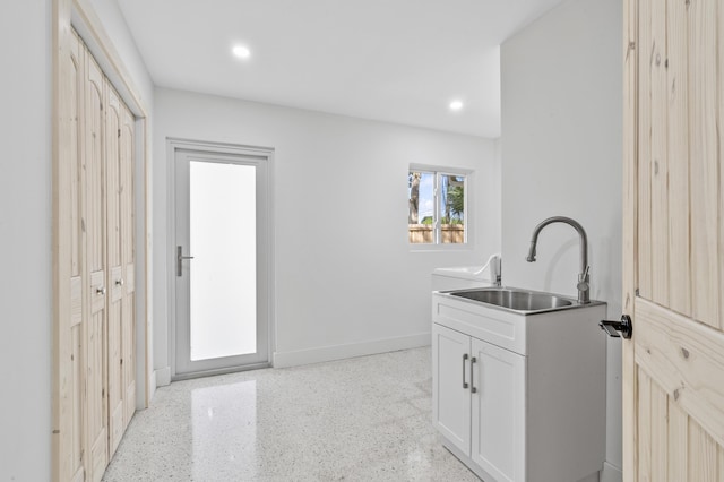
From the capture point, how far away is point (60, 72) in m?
1.14

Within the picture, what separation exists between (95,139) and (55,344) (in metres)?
1.14

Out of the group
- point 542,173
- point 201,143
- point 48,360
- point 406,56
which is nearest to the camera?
point 48,360

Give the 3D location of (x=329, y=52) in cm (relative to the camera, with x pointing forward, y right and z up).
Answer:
(249, -22, 131)

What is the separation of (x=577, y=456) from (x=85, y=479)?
2.20 meters

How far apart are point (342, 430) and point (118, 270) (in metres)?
1.68

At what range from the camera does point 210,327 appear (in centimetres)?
328

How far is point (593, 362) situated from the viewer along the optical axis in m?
1.66

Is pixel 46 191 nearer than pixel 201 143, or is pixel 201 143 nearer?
pixel 46 191

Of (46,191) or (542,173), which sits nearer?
(46,191)

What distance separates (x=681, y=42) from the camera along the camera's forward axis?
65cm

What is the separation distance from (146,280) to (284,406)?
136 centimetres

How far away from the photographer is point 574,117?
1.92 m

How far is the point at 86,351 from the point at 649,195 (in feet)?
7.09

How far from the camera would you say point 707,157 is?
57cm

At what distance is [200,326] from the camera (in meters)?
3.25

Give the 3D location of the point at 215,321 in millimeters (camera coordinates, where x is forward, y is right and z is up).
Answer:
(3299, -1348, -744)

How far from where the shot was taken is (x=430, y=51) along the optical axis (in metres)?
2.48

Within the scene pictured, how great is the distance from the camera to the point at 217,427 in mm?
2330

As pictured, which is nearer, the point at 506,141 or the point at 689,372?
the point at 689,372

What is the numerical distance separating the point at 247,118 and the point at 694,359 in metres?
3.41

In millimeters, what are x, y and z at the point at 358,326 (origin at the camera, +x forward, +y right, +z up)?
(3770, -42, -898)

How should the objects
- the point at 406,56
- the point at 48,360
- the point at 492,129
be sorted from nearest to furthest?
the point at 48,360, the point at 406,56, the point at 492,129
